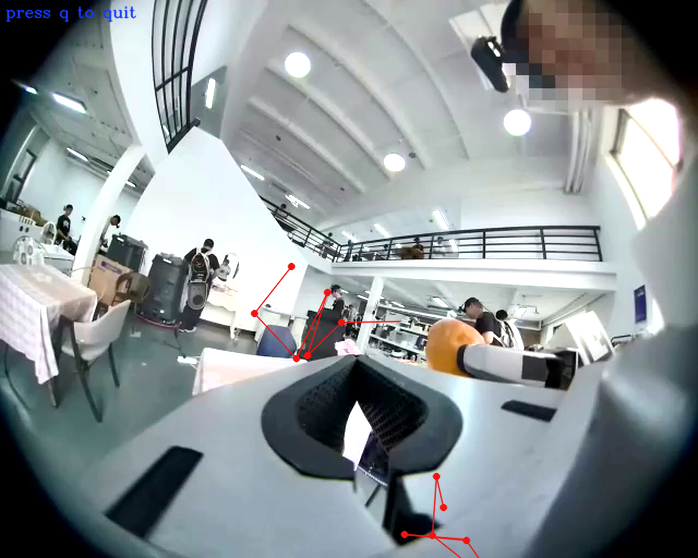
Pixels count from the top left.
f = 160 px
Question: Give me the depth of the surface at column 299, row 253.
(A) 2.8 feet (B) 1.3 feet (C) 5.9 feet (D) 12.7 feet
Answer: (D) 12.7 feet

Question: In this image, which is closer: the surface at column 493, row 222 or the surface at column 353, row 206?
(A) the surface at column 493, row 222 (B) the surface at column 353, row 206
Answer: (A) the surface at column 493, row 222

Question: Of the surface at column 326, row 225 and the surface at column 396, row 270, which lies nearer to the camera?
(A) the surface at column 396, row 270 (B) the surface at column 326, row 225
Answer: (A) the surface at column 396, row 270

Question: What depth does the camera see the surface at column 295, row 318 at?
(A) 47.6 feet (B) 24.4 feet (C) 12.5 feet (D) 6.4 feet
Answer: (C) 12.5 feet

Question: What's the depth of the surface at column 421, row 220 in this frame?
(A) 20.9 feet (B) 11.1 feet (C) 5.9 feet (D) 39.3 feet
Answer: (A) 20.9 feet

